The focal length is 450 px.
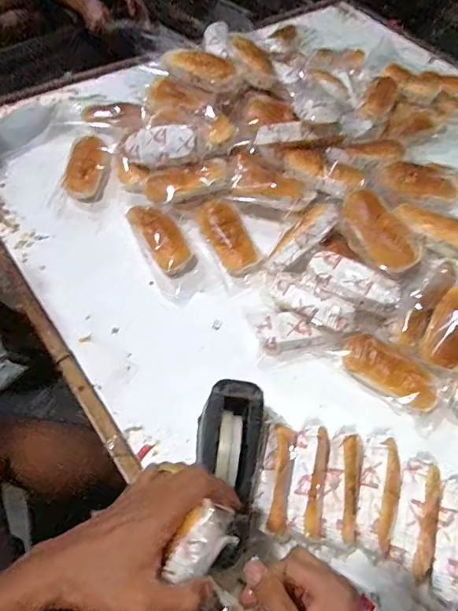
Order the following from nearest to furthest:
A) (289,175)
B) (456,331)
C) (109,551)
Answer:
(109,551), (456,331), (289,175)

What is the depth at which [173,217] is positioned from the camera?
0.796 m

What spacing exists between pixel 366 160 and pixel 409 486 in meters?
0.532

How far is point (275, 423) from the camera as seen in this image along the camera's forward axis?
1.934ft

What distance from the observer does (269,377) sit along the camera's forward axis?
677 mm

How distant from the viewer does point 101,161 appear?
84.1cm

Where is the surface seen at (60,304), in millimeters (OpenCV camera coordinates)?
(-271, -2, 724)

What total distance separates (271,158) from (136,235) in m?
0.286

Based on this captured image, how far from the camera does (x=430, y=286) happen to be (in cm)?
66.5

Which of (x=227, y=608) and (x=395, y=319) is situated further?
(x=395, y=319)

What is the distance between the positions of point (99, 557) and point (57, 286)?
0.508m

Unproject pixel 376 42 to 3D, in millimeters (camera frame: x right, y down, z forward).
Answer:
(393, -701, 1193)

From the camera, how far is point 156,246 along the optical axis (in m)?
0.756

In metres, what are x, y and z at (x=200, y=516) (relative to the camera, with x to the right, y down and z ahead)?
(-0.022, 0.164, 0.348)

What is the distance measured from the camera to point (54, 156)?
0.871 m

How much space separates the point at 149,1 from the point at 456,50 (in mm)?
1001

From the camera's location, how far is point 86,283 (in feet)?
2.447

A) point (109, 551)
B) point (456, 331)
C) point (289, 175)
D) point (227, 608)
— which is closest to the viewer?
point (109, 551)

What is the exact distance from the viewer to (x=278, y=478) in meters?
0.557

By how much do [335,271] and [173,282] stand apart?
266mm

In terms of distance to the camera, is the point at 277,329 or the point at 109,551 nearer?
the point at 109,551

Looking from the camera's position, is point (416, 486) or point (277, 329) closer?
point (416, 486)

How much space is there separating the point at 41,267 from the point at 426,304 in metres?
0.622
